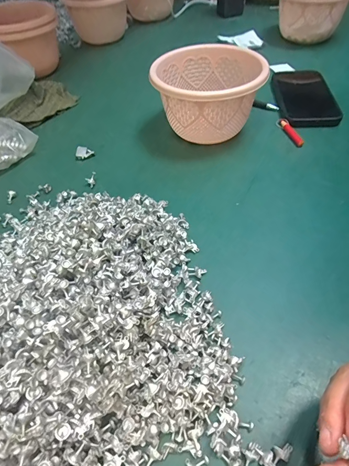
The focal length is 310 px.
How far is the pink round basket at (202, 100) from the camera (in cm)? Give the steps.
Endpoints: (148, 76), (269, 76)
Real size ≈ 16.9 cm
Size in the image = 269 - 148 = 121 px
Depth = focal length * real size / size in the image = 310 * 16.9 / 121 = 43.3 cm
